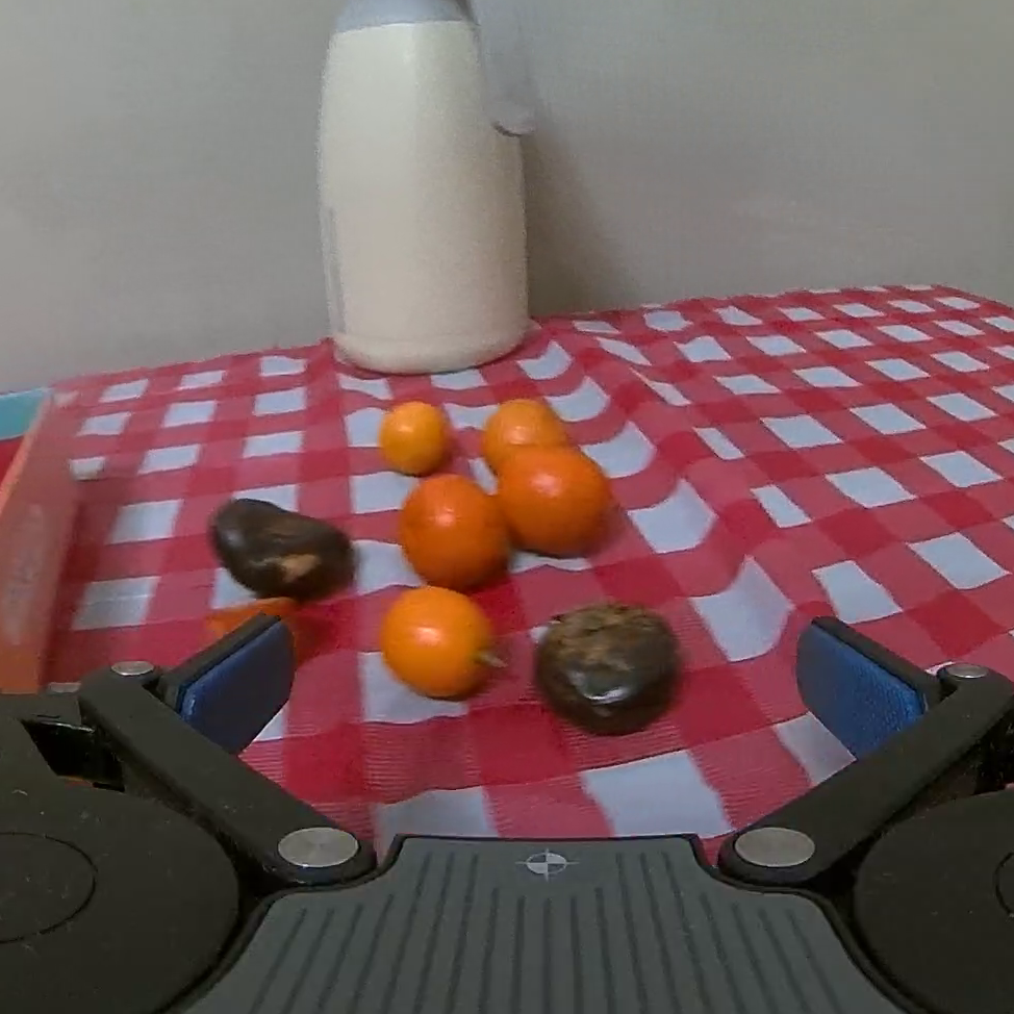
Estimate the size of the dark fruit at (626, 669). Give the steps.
Physical size ~ 4.0 cm
Edges: (536, 663), (679, 673)
Apparent size = sqrt((679 - 536)**2 + (673 - 663)**2) = 143 px
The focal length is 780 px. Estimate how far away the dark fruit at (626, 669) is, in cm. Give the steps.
Distance = focal length * physical size / apparent size = 780 * 4.0 / 143 = 21.8 cm
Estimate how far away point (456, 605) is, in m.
0.218
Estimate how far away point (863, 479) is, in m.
0.333
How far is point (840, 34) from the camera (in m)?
0.581
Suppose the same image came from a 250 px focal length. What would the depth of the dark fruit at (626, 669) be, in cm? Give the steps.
Distance = focal length * physical size / apparent size = 250 * 4.0 / 143 = 7.0 cm
